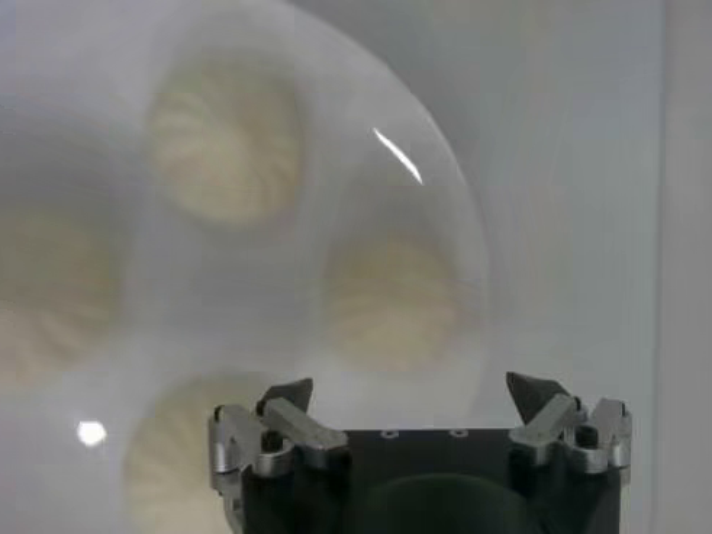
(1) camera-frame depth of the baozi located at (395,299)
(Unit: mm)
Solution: 294 mm
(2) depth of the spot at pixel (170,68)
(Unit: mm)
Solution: 245 mm
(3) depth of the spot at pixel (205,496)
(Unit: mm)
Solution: 252 mm
